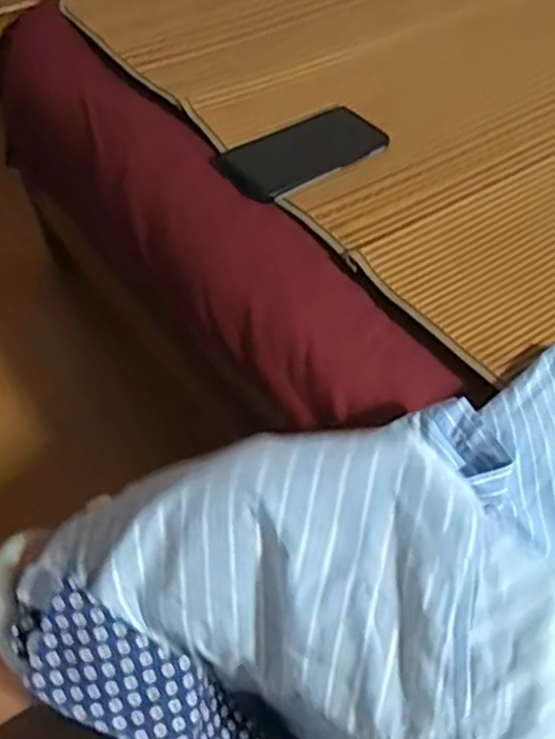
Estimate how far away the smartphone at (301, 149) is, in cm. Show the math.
Opposite edges: (231, 183), (370, 122)
Real size across the view ~ 15.1 cm
Apparent size = sqrt((370 - 231)**2 + (183 - 122)**2) = 152 px
Focal length ~ 690 px
Distance from the camera = focal length * real size / apparent size = 690 * 15.1 / 152 = 68.5 cm
